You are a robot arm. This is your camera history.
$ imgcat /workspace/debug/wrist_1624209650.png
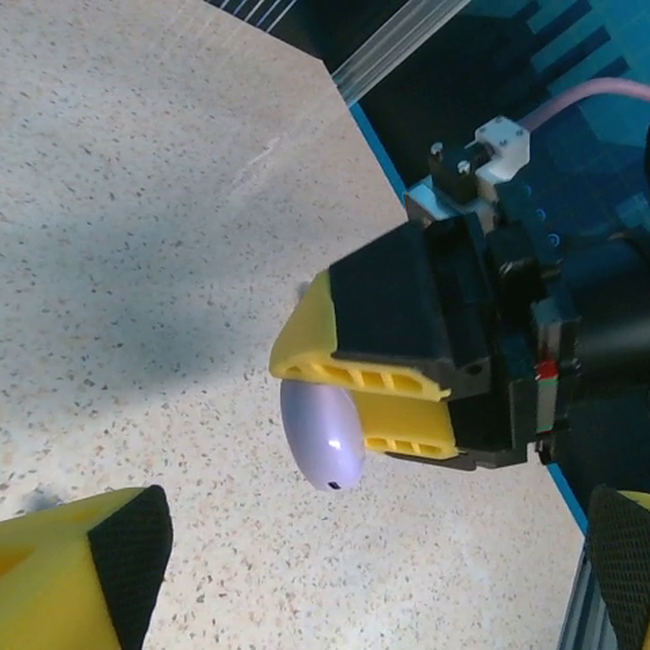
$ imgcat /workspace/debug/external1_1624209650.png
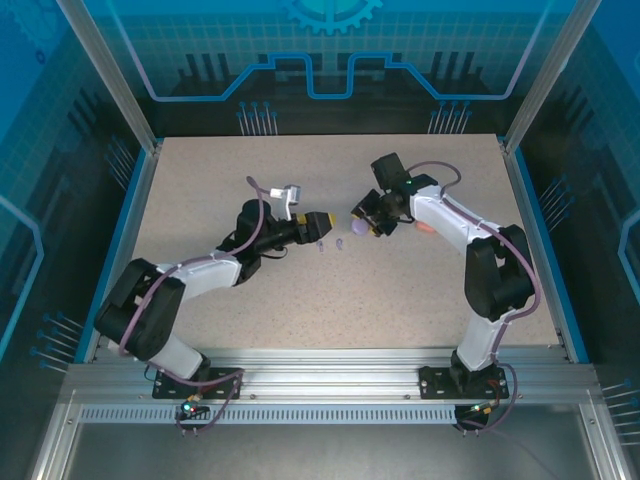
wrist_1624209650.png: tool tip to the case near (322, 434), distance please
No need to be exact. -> 9 cm
